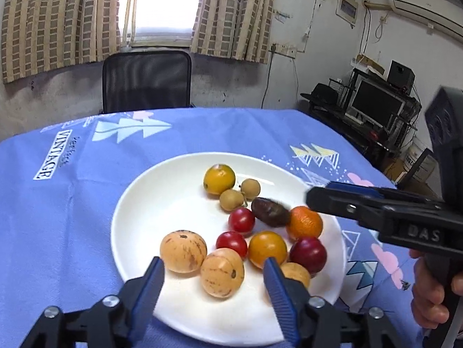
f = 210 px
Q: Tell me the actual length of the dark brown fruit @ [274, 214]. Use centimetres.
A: 4.5
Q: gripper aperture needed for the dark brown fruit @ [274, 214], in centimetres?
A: 2.5
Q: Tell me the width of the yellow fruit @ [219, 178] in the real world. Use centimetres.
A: 4.2
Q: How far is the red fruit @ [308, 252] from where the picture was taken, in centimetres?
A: 18.8
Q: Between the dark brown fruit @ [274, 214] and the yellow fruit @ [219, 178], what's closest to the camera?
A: dark brown fruit
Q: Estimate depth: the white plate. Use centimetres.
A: 25.9
